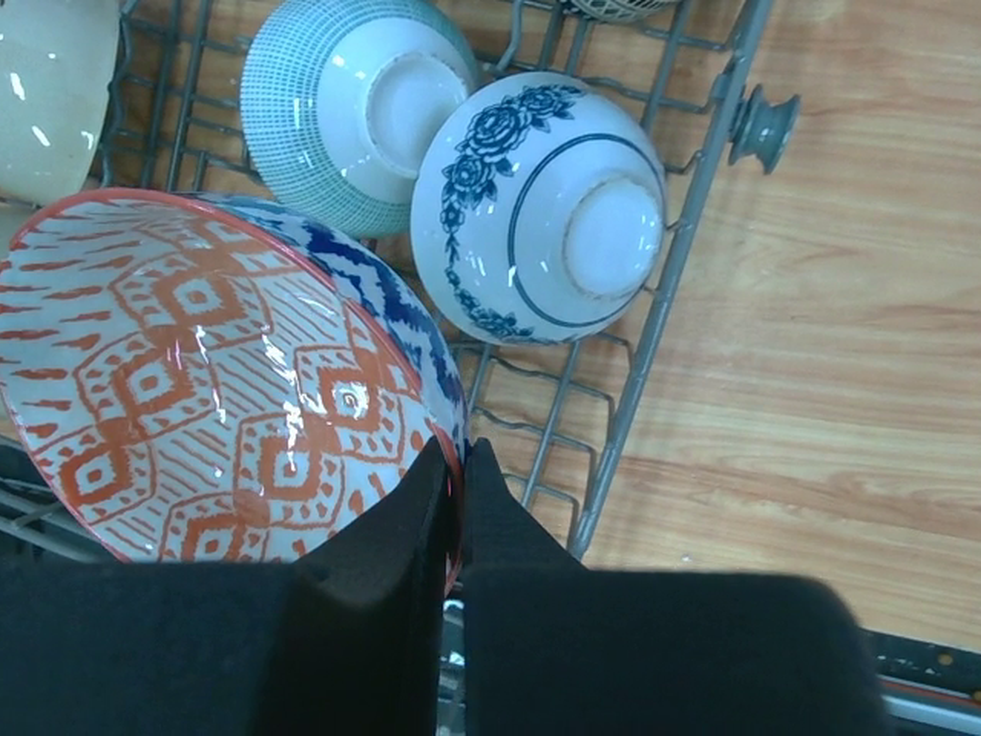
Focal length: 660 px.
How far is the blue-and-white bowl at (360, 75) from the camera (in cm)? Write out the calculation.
Actual span ~ 8.2 cm
Opposite edges: (250, 50), (430, 140)
Apparent span = sqrt((430 - 250)**2 + (140 - 50)**2) = 201 px
Depth = focal length * actual span / apparent span = 660 * 8.2 / 201 = 26.9 cm
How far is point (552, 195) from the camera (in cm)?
23.7
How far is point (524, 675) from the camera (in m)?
0.030
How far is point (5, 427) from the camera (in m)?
0.423
